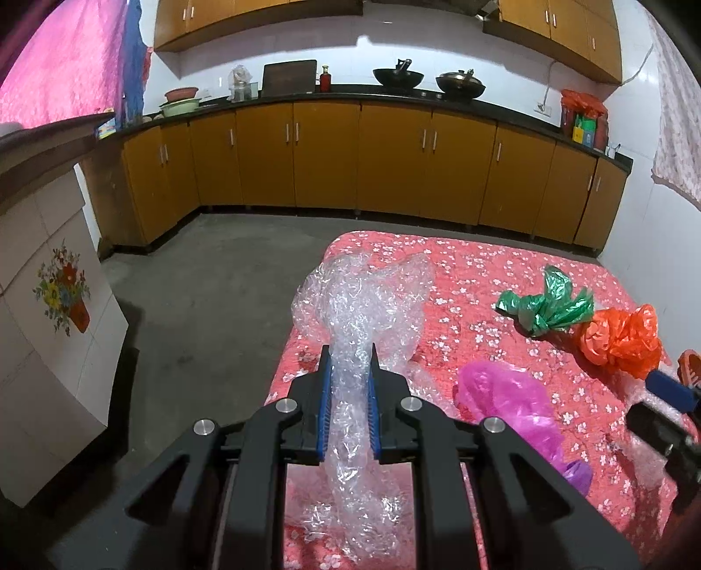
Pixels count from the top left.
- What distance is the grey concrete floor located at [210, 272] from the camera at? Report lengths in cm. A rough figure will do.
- 115 cm
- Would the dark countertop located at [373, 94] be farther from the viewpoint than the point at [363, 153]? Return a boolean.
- False
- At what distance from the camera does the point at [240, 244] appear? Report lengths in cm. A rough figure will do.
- 136 cm
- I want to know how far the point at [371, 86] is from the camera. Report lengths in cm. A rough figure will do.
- 150 cm
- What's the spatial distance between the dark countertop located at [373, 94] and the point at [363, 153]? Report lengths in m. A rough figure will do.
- 0.34 m
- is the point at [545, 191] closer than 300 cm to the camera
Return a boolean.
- True
